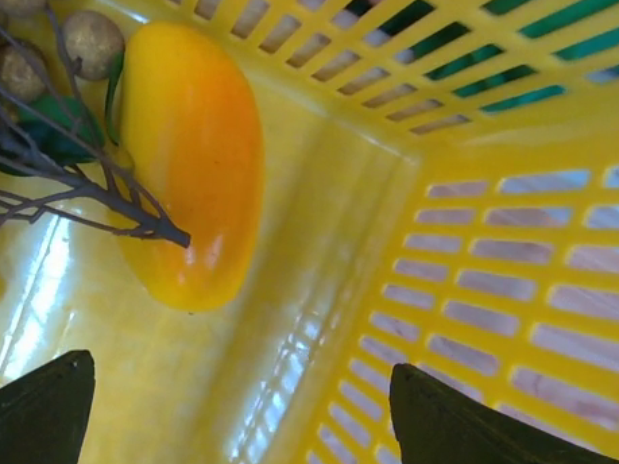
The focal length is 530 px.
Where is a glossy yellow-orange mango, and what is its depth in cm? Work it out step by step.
Pixel: (189, 126)
Edge pixels: (192, 29), (192, 310)
Span in pixels = 310 - 29 = 281 px
True span ≈ 11.6 cm
Depth = focal length × true span / span in pixels = 530 × 11.6 / 281 = 21.9 cm
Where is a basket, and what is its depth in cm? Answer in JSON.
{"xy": [463, 227], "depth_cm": 24.2}
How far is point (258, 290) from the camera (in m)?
0.284
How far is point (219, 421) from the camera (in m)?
0.293
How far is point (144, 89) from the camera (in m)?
0.206
